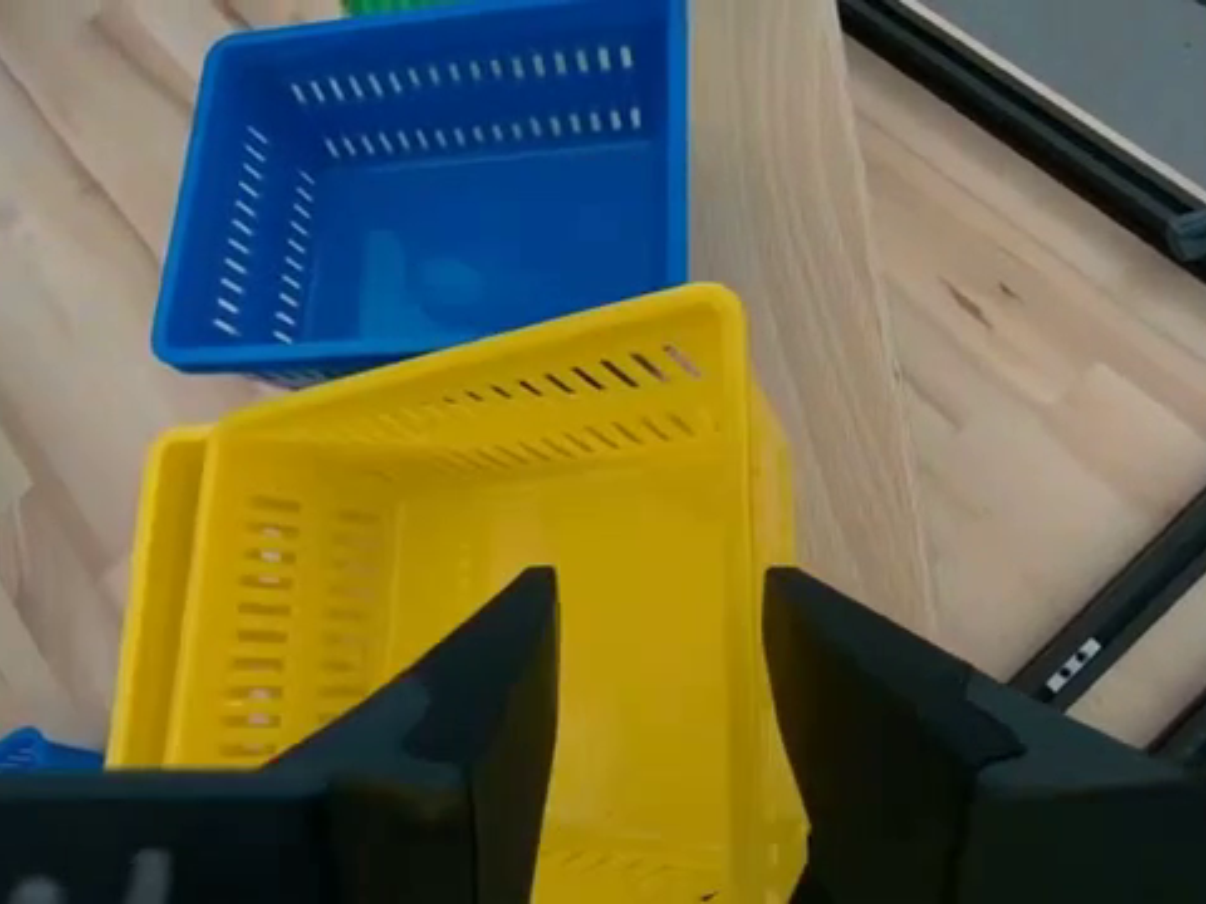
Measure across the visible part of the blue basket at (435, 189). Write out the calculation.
True size ≈ 15.1 cm
Edge pixels: (176, 220), (684, 157)
Size in the image = √((684 - 176)² + (220 - 157)²) = 512 px
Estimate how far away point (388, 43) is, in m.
0.253
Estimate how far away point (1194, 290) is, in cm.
38.9
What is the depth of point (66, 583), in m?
0.456
